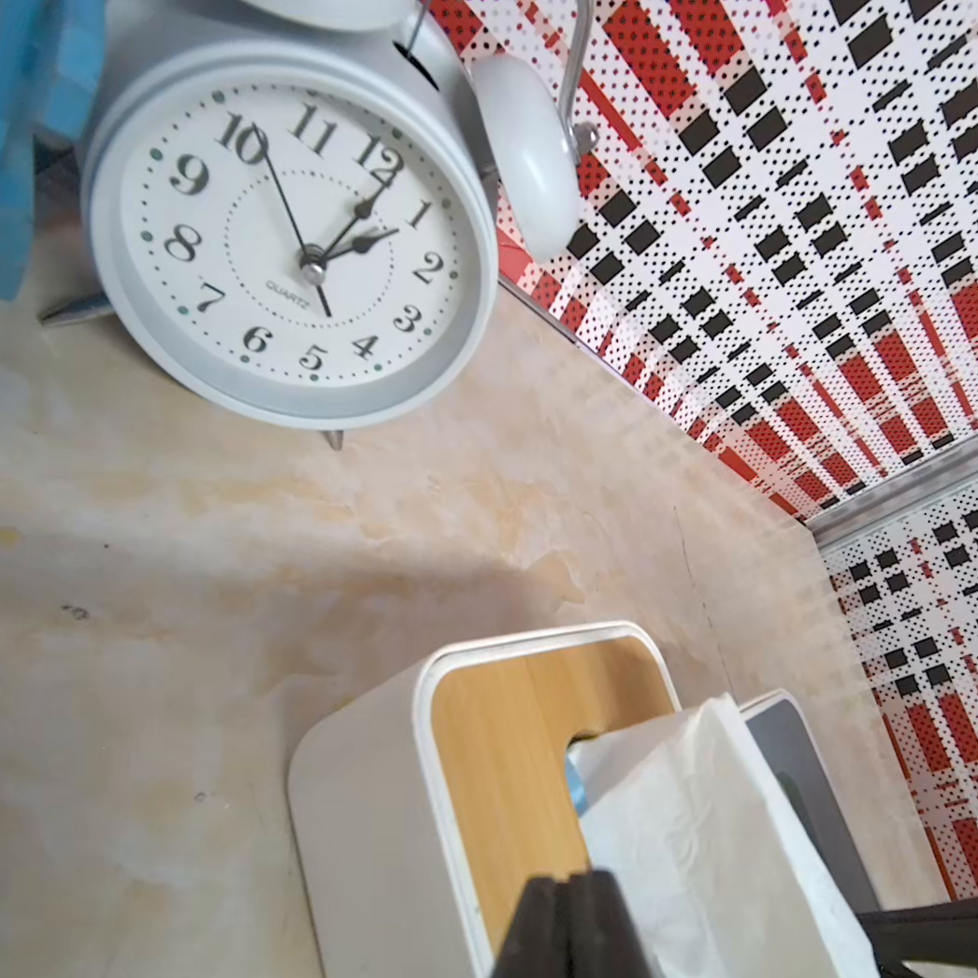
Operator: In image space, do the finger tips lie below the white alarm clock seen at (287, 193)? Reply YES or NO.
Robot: YES.
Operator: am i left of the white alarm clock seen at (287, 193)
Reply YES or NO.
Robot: NO
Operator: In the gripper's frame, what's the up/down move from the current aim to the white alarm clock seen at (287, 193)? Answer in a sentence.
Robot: You need 3.6 in up.
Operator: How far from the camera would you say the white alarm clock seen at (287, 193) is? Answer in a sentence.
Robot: That's 6.4 in.
